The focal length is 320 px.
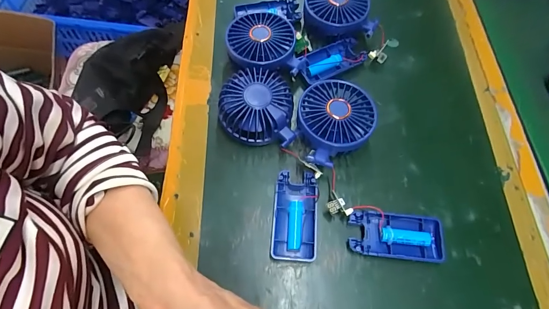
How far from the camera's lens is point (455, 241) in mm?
341

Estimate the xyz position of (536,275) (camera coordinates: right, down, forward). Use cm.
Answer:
(26.5, 12.3, 32.7)

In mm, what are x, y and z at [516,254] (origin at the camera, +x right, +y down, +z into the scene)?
(253, 104, 337)

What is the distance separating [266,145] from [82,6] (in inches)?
43.55

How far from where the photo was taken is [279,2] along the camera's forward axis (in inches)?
18.81

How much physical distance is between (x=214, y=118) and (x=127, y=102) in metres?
0.33

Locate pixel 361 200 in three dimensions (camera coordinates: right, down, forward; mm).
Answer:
(96, 51, 357)

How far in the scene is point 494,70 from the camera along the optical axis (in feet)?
1.45

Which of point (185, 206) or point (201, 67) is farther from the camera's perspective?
point (201, 67)

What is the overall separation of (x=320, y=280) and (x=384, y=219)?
0.299 ft

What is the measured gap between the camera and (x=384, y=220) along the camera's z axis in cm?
33.5

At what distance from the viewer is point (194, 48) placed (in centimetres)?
44.8

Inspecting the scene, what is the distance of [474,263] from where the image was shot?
1.091 feet

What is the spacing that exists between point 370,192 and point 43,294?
302 millimetres

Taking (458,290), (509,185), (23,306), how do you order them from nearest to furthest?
(23,306)
(458,290)
(509,185)

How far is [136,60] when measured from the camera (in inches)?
24.15

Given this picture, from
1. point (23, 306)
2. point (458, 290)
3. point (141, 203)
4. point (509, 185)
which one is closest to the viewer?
point (23, 306)

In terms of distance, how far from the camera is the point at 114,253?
25.6 centimetres

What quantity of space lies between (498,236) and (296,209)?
21.9cm

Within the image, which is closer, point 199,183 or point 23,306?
point 23,306

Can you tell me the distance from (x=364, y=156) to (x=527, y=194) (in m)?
0.18

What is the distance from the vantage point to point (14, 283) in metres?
0.20
